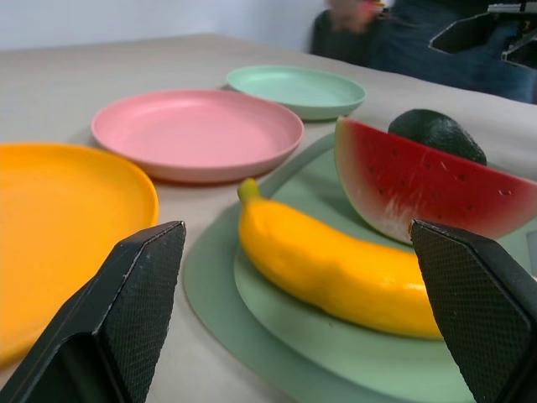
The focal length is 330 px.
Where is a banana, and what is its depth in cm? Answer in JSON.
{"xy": [336, 269], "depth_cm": 14.7}
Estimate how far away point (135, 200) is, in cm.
21.8
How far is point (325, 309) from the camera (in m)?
0.155
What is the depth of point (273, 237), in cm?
16.1
